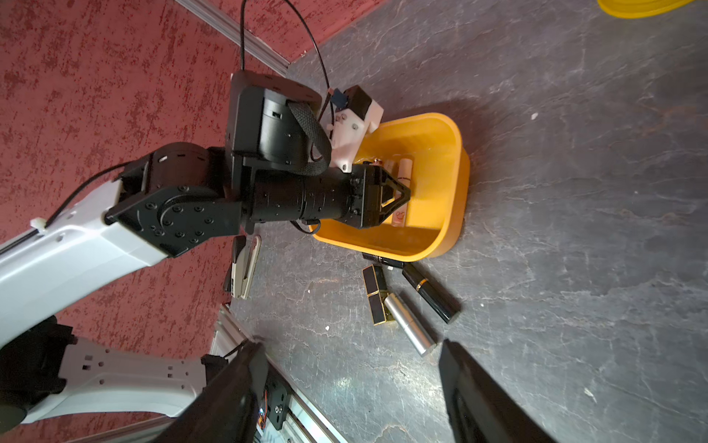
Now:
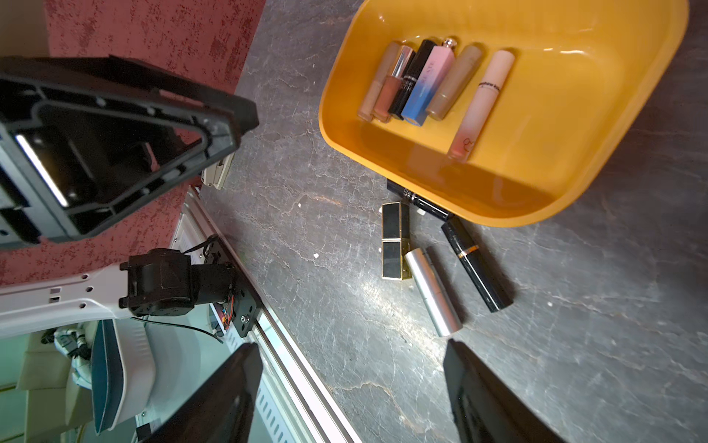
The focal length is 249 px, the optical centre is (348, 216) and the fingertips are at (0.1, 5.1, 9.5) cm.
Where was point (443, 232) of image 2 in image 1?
[404, 276]
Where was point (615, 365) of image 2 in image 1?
[531, 334]
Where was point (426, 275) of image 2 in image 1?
[399, 310]
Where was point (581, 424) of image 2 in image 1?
[530, 390]
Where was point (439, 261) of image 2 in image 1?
[410, 300]
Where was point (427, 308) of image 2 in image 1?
[409, 337]
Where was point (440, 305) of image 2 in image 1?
[414, 330]
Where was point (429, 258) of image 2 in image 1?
[402, 299]
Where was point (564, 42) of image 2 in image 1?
[433, 145]
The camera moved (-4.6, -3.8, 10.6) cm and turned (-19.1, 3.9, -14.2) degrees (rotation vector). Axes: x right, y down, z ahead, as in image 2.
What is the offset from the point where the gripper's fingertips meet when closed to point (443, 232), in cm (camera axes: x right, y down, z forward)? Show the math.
Match in image 1: (404, 276)
Lens distortion: small
Corrected for the turn = (404, 276) rotated by (19.1, -3.9, 14.2) degrees = (379, 202)
Disparity in x = 379 − 443 = -64 px
Pixels from centre = 379 − 348 = 31 px
Depth = (focal length × move right − pixels from centre × move ahead) ÷ disparity = (249 × (-4.6) − 31 × 10.6) ÷ (-64) = (-1145.4 − 328.6) ÷ (-64) = -1474 ÷ (-64) = 23.0 cm
Right of the camera ≈ 8.8 cm
Down from the camera ≈ 1.3 cm
Offset = (right, down, depth) − fingertips = (8.8, 1.3, 23.0) − (0.1, 5.1, 9.5) = (8.7, -3.8, 13.5) cm
Between the fingers? no
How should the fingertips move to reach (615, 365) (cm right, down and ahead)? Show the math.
Match in image 1: (531, 334)
Lens distortion: small
Corrected for the turn = (531, 334) rotated by (19.1, -3.9, 14.2) degrees = (468, 273)
Disparity in x = 468 − 615 = -147 px
Pixels from centre = 468 − 348 = 120 px
Depth = (focal length × move right − pixels from centre × move ahead) ÷ disparity = (249 × (-4.6) − 120 × 10.6) ÷ (-147) = (-1145.4 − 1272) ÷ (-147) = -2417.4 ÷ (-147) = 16.4 cm
Right of the camera ≈ 17.6 cm
Down from the camera ≈ 9.2 cm
Offset = (right, down, depth) − fingertips = (17.6, 9.2, 16.4) − (0.1, 5.1, 9.5) = (17.5, 4.1, 6.9) cm
Between the fingers? no
